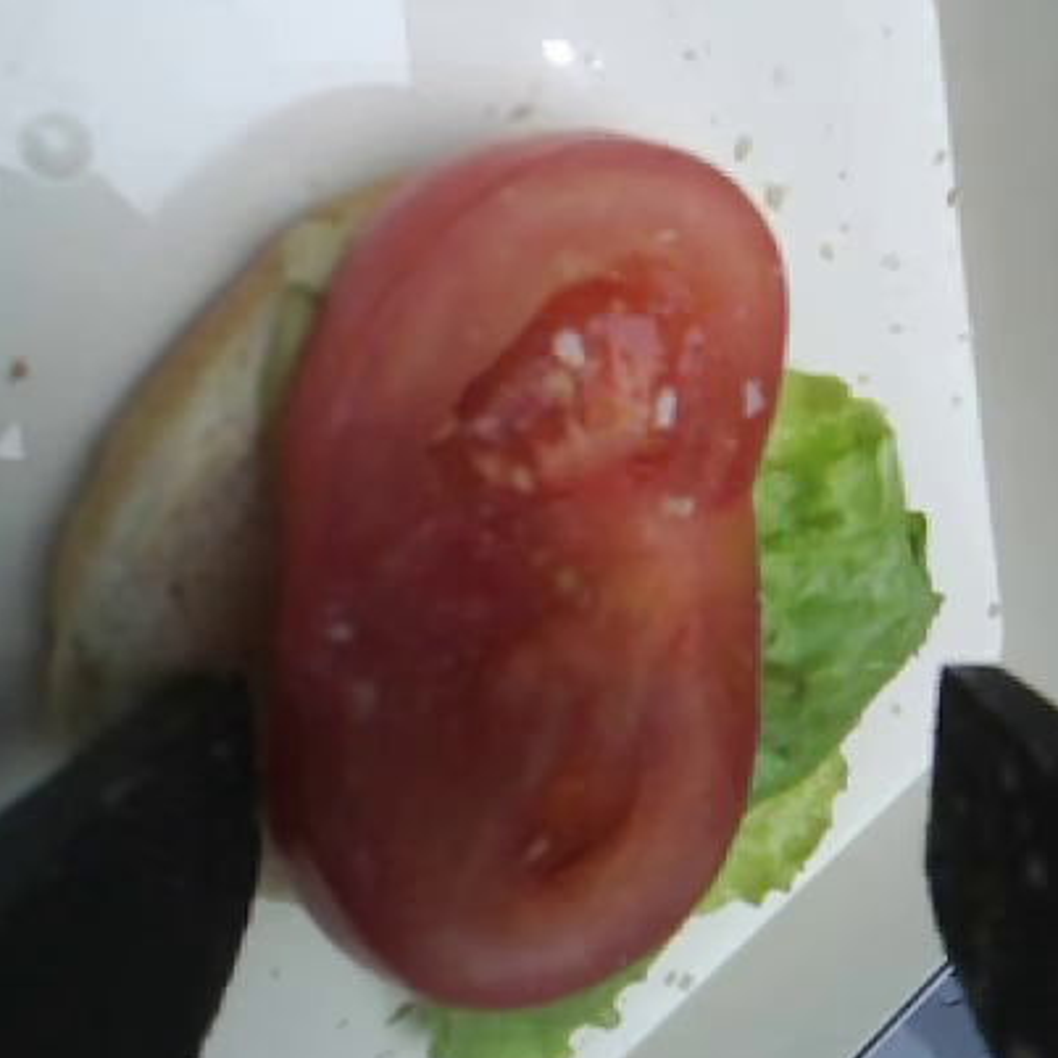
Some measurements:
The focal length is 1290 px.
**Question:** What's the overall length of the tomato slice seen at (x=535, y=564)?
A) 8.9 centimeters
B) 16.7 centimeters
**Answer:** A)

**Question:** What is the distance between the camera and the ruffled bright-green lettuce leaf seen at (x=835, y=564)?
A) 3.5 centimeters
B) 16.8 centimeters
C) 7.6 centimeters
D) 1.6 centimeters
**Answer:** B)

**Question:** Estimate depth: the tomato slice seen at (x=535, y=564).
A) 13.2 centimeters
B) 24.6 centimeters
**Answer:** A)

